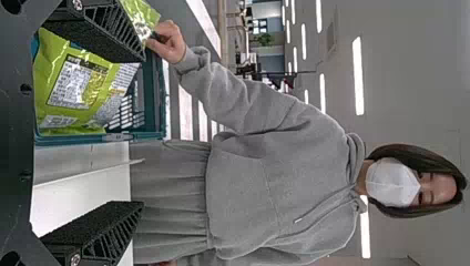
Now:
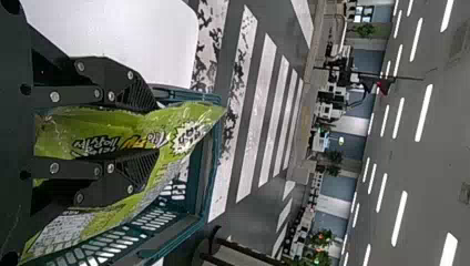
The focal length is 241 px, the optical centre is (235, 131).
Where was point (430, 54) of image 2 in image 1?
[316, 51]
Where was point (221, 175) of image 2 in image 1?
hidden
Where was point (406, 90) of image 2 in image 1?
[306, 82]
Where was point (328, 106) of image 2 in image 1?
hidden
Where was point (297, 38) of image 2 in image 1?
[207, 48]
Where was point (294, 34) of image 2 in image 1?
[204, 45]
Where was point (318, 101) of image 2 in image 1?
hidden
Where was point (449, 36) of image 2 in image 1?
[324, 34]
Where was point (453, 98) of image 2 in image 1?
[338, 80]
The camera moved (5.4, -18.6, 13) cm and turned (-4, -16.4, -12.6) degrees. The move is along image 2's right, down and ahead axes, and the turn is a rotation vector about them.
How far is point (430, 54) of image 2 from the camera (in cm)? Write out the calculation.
In image 1: (316, 51)
Lens distortion: small
Without the rotation = (316, 51) rotated by (4, 16.4, 12.6) degrees = (429, 49)
Shift in y = 49 - 54 = -5 px, too small to triangulate
Estimated depth ≈ 556.3 cm
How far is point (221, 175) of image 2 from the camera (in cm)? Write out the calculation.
In image 1: hidden, so can't triangulate
Estimated depth ≈ 261.0 cm
